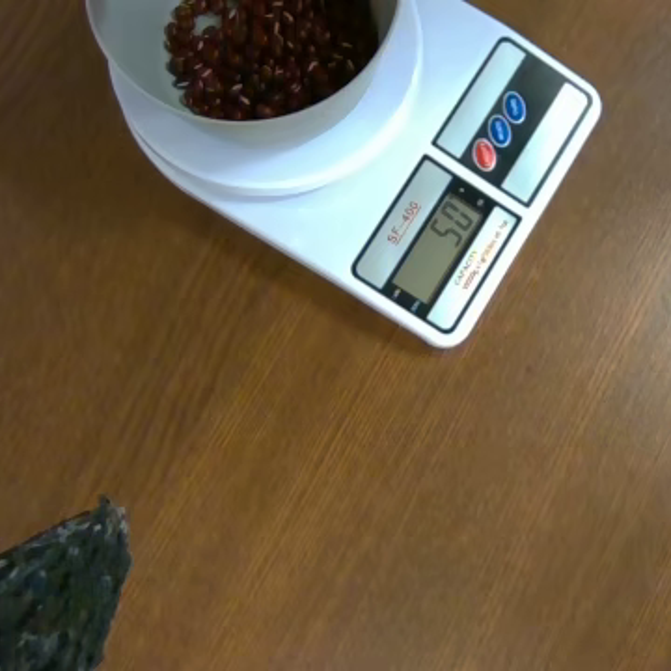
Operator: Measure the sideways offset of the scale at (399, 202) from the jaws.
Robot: left by 0.9 centimeters
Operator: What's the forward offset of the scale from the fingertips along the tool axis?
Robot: 21.2 centimeters
